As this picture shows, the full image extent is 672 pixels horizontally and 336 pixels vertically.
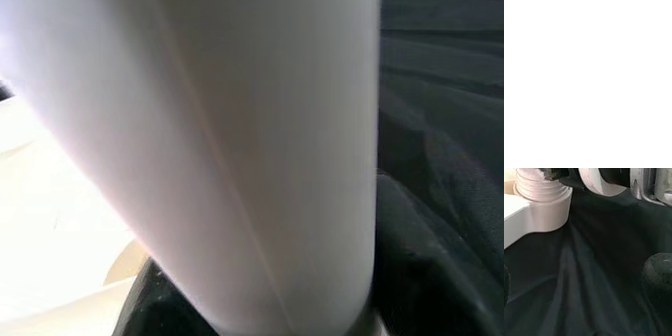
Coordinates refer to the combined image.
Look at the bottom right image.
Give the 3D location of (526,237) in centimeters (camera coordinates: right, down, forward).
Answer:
(-5.3, -1.2, 23.5)

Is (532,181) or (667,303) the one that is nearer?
(667,303)

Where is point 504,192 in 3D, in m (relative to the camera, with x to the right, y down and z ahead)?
(-0.072, -0.051, 0.231)

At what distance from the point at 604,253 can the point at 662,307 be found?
0.142 metres

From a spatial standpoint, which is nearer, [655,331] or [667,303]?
[667,303]

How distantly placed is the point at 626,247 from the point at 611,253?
0.015m

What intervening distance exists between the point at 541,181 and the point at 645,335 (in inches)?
5.20

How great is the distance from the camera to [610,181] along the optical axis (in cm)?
15.7

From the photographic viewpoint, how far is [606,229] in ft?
0.831

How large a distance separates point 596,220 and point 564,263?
2.48 inches

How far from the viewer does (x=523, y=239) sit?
234mm

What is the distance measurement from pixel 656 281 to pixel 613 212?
184 mm

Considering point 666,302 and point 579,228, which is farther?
point 579,228

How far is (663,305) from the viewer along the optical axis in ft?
0.295

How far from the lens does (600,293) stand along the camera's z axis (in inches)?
7.97

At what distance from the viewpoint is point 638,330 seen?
0.618 feet

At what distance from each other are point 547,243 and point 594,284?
56 millimetres

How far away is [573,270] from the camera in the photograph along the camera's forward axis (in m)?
0.216

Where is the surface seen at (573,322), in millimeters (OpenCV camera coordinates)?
(-10, 47, 184)

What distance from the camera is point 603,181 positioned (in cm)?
16.0

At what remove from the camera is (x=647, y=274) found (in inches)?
3.90
